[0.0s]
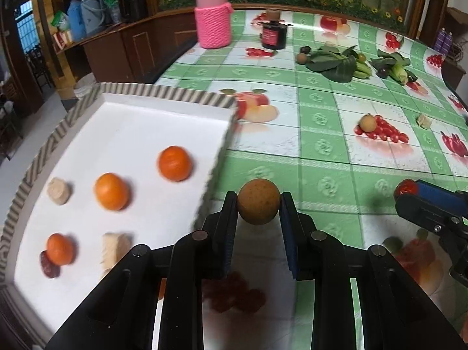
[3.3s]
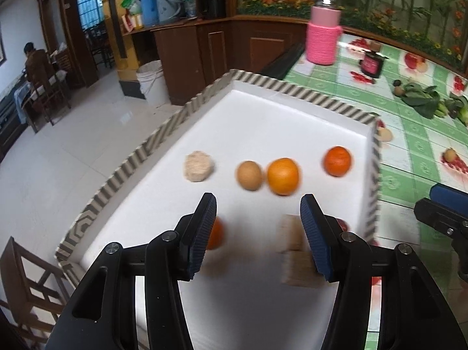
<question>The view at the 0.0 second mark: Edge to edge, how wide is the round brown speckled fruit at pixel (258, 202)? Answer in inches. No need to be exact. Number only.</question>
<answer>1</answer>
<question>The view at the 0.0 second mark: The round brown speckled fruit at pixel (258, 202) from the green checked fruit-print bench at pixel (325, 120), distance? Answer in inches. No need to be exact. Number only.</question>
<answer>7</answer>
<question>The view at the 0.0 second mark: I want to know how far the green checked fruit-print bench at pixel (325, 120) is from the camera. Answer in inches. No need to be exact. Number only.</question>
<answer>10</answer>
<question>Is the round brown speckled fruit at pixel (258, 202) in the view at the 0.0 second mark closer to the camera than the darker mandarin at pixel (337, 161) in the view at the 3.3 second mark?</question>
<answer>yes</answer>
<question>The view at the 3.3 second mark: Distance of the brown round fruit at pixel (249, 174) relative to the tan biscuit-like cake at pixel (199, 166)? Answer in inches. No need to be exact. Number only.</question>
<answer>2</answer>
